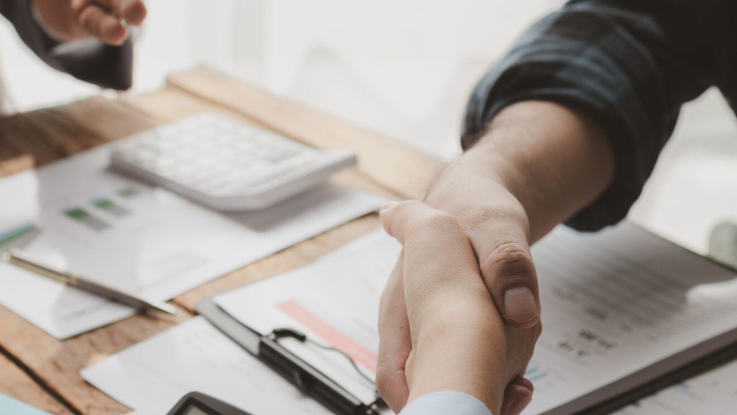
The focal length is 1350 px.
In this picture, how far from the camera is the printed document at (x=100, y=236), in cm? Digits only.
93.1

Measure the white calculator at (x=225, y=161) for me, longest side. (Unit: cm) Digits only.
18.2

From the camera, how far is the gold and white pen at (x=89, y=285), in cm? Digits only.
86.2

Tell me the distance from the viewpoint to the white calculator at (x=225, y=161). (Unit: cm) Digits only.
102.0

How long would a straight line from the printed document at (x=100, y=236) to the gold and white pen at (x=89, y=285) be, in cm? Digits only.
7.6

